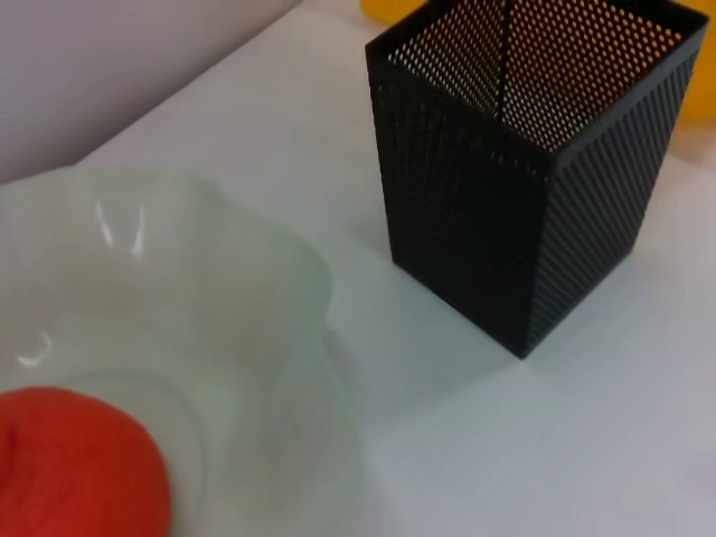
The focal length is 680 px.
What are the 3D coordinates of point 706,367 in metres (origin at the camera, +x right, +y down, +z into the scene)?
(0.130, 0.035, 0.252)

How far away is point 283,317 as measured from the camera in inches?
9.93

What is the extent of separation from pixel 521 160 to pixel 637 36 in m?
0.072

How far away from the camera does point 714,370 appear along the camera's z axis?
0.251 m

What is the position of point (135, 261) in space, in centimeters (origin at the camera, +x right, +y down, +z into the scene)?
(-8.8, -0.4, 28.2)

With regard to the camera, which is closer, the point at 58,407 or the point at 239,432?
the point at 58,407

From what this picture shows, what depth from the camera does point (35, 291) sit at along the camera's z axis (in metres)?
0.280

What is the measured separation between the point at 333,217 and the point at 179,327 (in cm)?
8.5

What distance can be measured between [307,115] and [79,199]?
12.9cm

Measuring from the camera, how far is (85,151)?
0.370 metres

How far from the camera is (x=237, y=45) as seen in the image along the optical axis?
40.4 cm

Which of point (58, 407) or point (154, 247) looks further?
point (154, 247)

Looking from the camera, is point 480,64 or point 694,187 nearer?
point 480,64

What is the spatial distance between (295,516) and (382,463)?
0.035 meters

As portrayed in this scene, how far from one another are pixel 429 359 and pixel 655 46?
0.133 metres

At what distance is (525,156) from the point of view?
0.599 feet

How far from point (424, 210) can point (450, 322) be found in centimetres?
5.5

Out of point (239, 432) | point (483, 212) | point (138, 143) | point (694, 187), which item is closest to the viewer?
point (483, 212)

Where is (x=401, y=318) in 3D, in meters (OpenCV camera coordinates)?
(0.021, 0.019, 0.278)

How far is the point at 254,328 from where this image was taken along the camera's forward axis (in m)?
0.263

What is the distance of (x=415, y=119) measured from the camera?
209mm

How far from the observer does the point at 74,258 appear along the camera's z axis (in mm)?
281

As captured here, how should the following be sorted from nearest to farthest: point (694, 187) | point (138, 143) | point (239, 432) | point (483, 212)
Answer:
point (483, 212)
point (239, 432)
point (694, 187)
point (138, 143)
